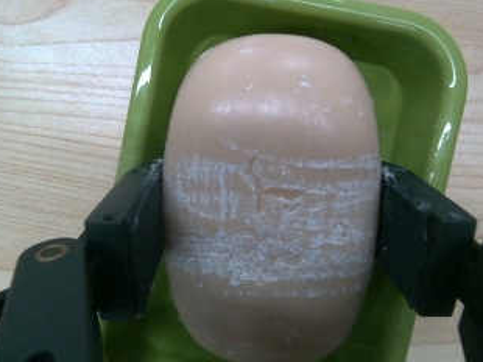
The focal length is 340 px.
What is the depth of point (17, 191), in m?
0.13
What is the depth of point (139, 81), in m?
0.09
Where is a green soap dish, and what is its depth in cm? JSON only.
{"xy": [402, 52], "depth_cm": 9.7}
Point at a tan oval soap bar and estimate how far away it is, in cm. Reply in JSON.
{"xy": [271, 155], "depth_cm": 7.1}
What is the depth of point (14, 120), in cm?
13.1
